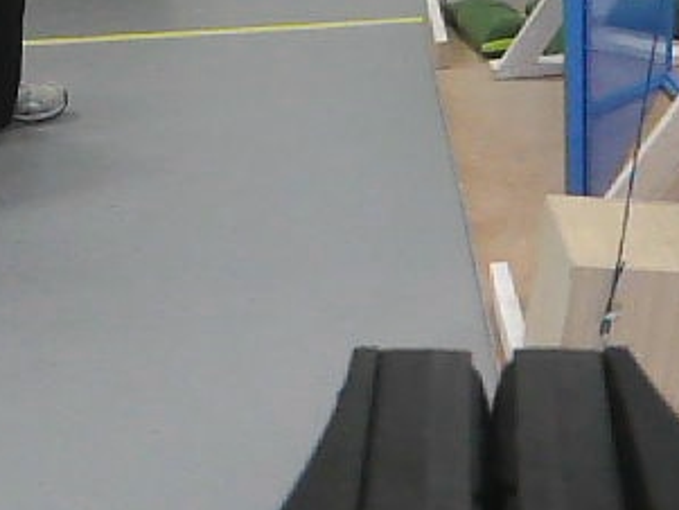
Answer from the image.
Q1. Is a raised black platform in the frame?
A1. No

